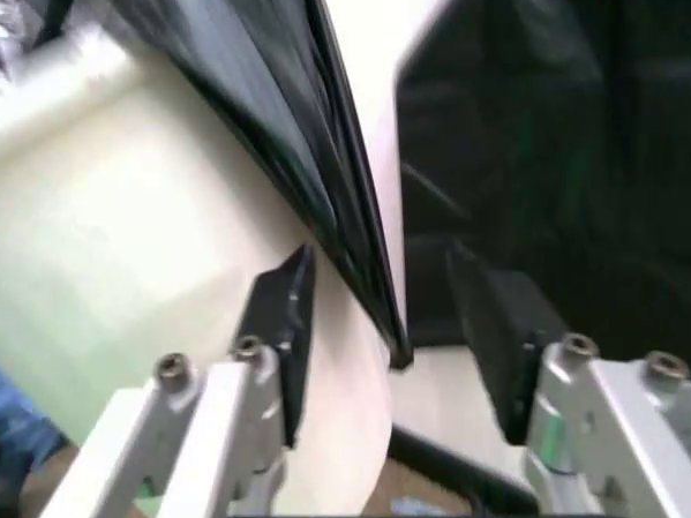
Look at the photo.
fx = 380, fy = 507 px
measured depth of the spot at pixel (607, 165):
32.6 cm
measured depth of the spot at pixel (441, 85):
38.6 cm
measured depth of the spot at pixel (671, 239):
30.3 cm
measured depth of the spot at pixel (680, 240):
29.9 cm
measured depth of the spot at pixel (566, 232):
36.1 cm
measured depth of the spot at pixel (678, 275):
30.5 cm
